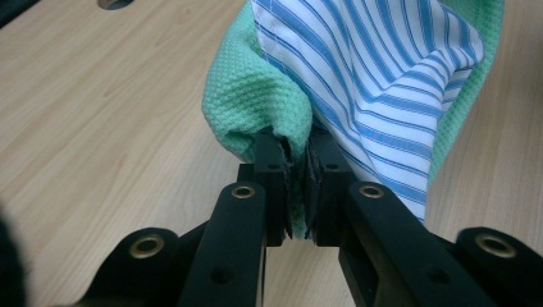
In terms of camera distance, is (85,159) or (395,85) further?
(85,159)

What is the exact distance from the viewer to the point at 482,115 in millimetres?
238

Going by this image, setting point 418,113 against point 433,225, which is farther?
point 433,225

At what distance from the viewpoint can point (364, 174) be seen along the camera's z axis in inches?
3.80

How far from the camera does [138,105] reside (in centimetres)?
25.9

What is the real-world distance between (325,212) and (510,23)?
34.8 centimetres

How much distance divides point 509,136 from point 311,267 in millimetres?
196

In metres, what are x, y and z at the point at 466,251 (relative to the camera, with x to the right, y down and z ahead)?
(0.037, 0.019, 0.053)

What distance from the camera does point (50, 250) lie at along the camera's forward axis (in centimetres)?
20.2

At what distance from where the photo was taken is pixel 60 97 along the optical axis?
26.9 centimetres

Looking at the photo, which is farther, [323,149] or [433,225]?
[433,225]

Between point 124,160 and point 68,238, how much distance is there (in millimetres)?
70

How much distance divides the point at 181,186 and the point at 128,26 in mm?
212

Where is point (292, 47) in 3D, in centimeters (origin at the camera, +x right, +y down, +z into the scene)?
(0.7, -3.4, 8.9)

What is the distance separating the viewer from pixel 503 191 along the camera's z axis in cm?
20.7

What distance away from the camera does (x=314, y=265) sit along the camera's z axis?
189mm

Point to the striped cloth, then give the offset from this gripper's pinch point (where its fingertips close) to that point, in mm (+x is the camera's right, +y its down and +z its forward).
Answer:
(384, 82), offset (37, -32, 4)

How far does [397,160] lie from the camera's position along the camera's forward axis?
0.323ft
